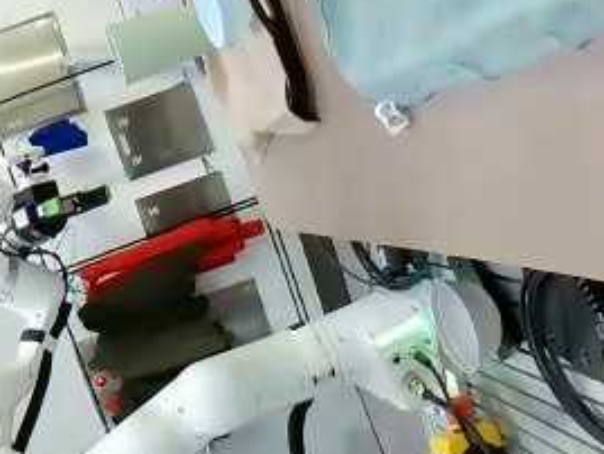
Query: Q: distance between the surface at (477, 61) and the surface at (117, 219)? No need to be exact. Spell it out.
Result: four hundred four centimetres
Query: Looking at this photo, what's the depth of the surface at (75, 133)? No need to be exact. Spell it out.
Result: four hundred sixteen centimetres
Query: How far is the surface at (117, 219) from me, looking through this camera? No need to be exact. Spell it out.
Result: four hundred thirty-eight centimetres
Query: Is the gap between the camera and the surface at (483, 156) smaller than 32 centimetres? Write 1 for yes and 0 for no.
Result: 0
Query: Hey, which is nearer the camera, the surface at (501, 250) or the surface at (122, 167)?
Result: the surface at (501, 250)
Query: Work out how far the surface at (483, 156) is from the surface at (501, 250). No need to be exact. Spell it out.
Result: seven centimetres
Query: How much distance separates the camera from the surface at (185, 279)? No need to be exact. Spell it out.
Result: four hundred forty-one centimetres
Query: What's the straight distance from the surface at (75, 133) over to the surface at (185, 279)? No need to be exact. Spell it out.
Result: ninety-nine centimetres
